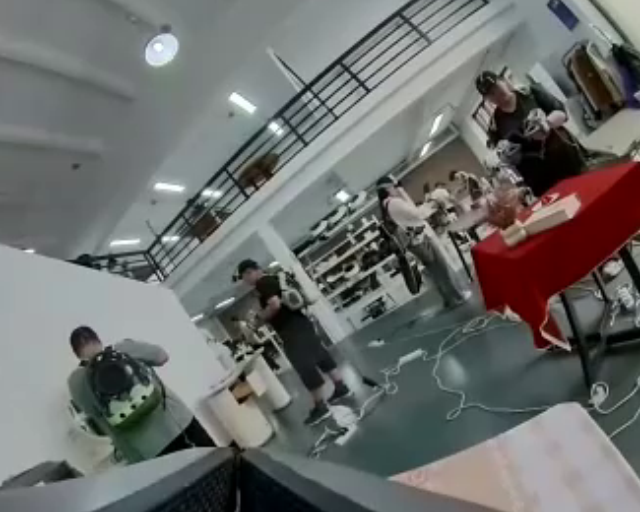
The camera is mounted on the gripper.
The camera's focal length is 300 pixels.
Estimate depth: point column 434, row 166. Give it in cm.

803.5

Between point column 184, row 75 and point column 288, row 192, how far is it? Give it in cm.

335.4

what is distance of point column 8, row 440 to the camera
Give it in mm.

983

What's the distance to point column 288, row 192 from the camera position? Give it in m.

4.963

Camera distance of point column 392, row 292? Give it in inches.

216.9

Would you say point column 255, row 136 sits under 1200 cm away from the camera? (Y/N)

Y.

